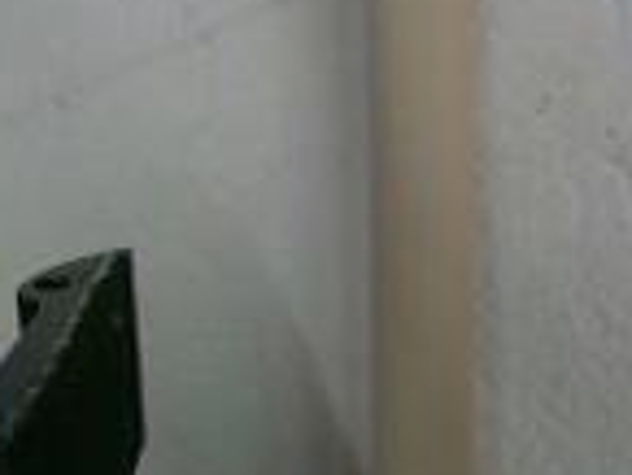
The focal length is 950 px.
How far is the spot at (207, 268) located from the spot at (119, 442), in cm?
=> ~4.6 cm
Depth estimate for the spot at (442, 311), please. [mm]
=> ~134 mm
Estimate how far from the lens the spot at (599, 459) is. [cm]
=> ~12.9 cm
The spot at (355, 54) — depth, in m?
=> ~0.145 m
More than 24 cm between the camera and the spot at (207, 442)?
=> No
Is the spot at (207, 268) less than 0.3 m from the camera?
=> Yes
